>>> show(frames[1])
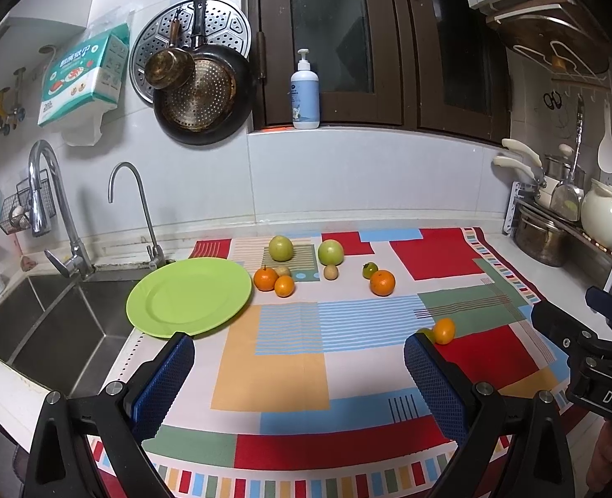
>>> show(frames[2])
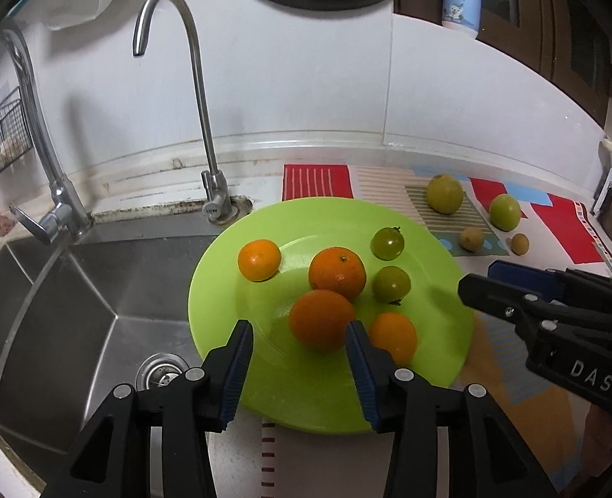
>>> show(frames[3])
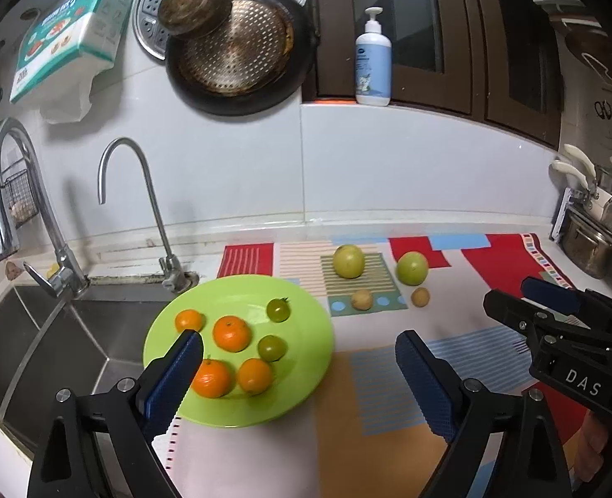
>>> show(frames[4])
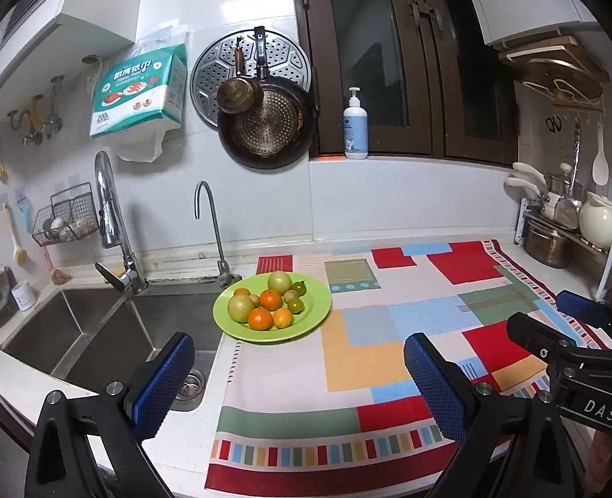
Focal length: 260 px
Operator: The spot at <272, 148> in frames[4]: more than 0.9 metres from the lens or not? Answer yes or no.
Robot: No.
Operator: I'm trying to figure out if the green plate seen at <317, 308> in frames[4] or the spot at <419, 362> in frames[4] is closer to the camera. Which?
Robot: the spot at <419, 362> in frames[4]
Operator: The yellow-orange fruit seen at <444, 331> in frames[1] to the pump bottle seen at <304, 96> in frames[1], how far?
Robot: Somewhere around 0.493 metres.
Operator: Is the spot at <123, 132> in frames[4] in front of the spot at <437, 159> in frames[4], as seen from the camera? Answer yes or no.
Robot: Yes.
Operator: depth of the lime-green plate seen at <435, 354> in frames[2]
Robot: Roughly 0.143 metres from the viewpoint.
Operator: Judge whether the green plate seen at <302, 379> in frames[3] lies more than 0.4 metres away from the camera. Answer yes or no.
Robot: No.
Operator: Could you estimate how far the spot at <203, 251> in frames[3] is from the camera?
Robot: Close to 0.446 metres.
